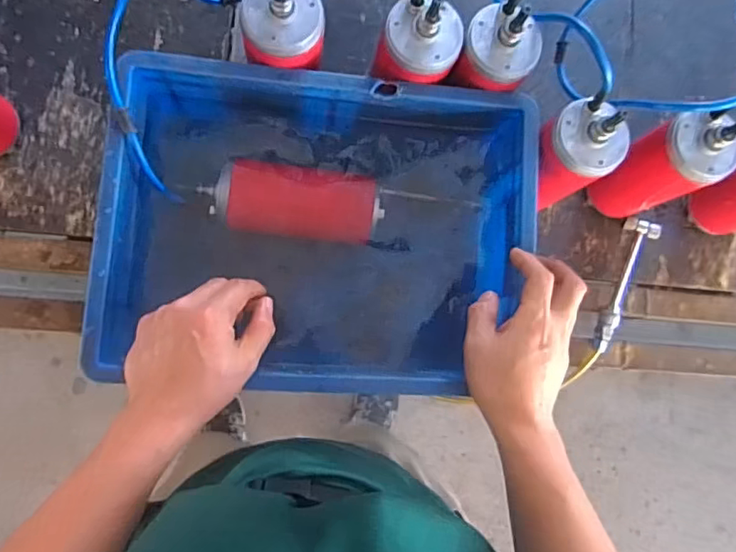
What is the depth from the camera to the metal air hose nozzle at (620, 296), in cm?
67.4
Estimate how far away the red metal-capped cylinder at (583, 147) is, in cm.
58.8
